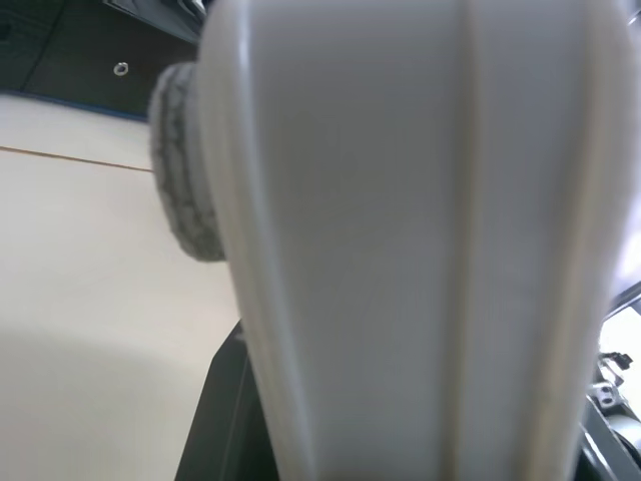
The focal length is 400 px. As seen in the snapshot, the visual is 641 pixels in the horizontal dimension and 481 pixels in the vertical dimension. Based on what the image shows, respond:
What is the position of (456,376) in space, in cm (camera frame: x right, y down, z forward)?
(2.0, 2.0, 5.8)

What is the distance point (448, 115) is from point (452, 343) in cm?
3.1

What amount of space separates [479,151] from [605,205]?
0.060 ft

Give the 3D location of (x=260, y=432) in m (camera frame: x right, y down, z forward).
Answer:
(-0.009, 0.029, 0.059)

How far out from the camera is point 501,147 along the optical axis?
0.049m

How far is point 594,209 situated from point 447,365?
2.9cm

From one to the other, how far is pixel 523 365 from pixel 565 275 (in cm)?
1.5

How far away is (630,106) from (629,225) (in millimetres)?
15

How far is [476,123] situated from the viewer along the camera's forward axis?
49 millimetres

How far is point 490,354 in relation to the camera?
57mm

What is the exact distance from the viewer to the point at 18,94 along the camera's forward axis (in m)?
0.276

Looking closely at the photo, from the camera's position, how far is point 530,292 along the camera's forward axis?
0.180 ft

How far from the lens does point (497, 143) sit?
1.94 inches

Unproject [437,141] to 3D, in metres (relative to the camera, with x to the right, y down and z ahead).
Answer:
(0.015, -0.013, 0.049)

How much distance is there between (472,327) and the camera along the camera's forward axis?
0.056 metres

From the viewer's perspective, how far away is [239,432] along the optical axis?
57 millimetres

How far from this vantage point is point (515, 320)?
0.183 feet
